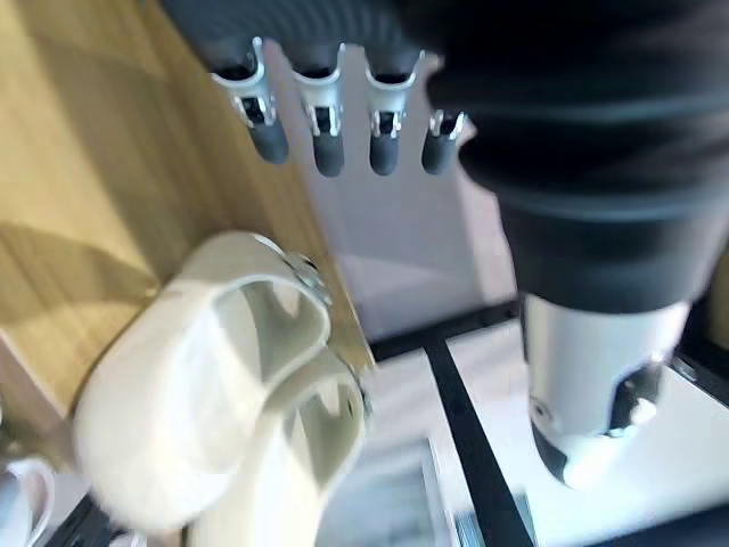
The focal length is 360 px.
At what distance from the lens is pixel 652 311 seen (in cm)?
7.4

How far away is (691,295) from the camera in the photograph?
7.3cm

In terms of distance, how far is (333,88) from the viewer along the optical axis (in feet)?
0.46

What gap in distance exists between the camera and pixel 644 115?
49mm

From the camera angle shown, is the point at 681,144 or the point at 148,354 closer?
the point at 681,144

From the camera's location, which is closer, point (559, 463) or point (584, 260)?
point (584, 260)

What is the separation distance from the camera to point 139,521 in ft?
0.58

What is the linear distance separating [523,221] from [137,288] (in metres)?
0.23

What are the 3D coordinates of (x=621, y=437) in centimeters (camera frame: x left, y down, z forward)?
(-7.6, 4.3, 10.8)

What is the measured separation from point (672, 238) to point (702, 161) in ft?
0.05

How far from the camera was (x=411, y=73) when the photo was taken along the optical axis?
0.12 m

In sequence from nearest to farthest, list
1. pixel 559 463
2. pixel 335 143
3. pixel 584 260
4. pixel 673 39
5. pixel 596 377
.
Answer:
pixel 673 39, pixel 584 260, pixel 596 377, pixel 559 463, pixel 335 143

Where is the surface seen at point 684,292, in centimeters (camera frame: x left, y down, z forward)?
(-6.2, 0.0, 7.0)

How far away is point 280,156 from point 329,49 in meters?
0.08

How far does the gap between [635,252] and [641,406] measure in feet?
0.17

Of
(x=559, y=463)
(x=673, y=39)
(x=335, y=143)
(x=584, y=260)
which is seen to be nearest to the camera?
(x=673, y=39)

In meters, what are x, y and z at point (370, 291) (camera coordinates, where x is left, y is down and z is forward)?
(0.000, -0.006, 0.592)

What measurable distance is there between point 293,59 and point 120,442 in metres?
0.18

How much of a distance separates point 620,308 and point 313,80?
4.79 inches

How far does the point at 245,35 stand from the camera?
75 mm

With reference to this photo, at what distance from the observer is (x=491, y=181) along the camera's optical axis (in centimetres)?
7.0

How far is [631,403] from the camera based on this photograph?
94 millimetres

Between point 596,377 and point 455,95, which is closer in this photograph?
point 455,95
